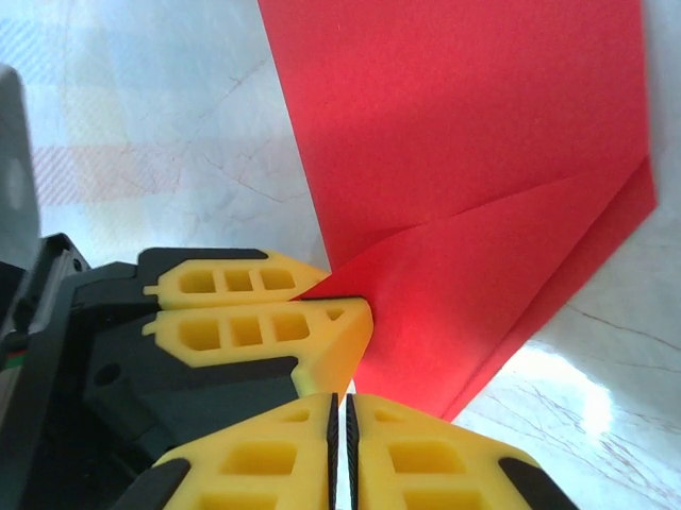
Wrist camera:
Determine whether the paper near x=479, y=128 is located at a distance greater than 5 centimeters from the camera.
Yes.

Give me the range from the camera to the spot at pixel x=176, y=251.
13.0 centimeters.

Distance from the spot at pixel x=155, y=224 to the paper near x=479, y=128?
21.7 centimeters.

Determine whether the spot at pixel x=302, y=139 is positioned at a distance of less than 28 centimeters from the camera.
Yes.

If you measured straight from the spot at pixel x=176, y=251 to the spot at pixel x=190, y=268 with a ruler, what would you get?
1.0 centimeters.

